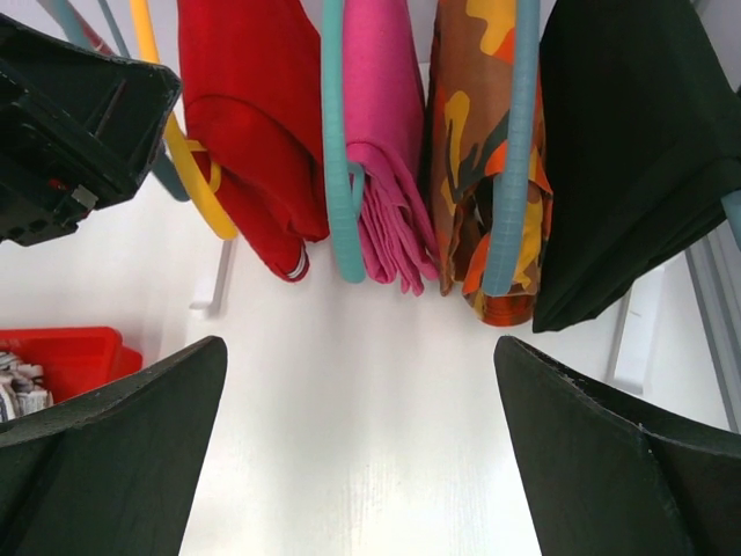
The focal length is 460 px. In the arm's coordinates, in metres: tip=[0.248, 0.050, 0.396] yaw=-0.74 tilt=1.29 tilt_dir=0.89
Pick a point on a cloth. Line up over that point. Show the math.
Cloth: pixel (471, 60)
Going straight down, the gripper lands at: (427, 440)
Gap right in the picture ≈ 0.057 m
Gap up in the picture ≈ 0.210 m
Picture right, in the arm's axes = (cos(yaw), sin(yaw)) = (cos(-0.74), sin(-0.74)) = (0.738, -0.674)
Picture up, in the arm's axes = (-sin(yaw), cos(yaw)) = (0.674, 0.738)
Move = gap right · picture right + gap up · picture up = 0.057 · (0.738, -0.674) + 0.210 · (0.674, 0.738) = (0.184, 0.117) m
Goal = tip + move = (0.248, 0.050) + (0.184, 0.117) = (0.432, 0.167) m
Length of the move = √(0.184² + 0.117²) = 0.218 m
Lined up before the move (within 0.02 m)? 0.218 ≥ 0.02, so no
